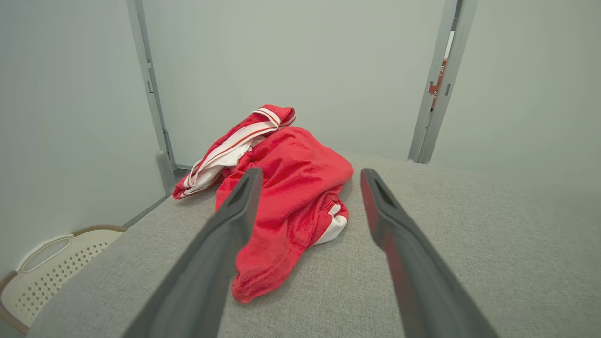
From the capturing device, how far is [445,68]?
67.4 centimetres

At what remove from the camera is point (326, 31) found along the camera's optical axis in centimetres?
70.7

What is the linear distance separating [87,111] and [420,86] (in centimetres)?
89.9

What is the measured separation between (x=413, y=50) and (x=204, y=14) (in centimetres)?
67.3

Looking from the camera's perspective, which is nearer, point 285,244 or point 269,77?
point 285,244

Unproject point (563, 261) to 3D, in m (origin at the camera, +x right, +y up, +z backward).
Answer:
(0.310, -0.109, -0.262)

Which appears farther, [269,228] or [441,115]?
[441,115]

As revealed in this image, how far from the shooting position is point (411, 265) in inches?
2.68

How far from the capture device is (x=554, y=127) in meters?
0.661

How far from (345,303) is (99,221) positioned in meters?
0.735

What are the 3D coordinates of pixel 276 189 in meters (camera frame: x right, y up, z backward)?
(-0.030, -0.026, -0.306)

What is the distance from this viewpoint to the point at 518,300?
0.740 ft

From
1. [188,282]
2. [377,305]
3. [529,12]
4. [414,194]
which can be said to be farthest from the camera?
[529,12]

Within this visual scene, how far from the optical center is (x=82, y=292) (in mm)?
241

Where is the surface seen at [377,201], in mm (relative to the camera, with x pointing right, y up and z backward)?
(29, -12, -88)

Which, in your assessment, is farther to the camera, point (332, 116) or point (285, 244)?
point (332, 116)

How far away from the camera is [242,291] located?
0.719ft

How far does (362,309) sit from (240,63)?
815 millimetres

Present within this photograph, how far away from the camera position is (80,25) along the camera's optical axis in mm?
498

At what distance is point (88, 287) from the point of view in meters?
0.246

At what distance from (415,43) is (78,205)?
1.004m

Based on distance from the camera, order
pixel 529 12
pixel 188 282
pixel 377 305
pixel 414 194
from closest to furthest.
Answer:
pixel 188 282, pixel 377 305, pixel 414 194, pixel 529 12

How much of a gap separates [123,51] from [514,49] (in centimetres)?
104.8
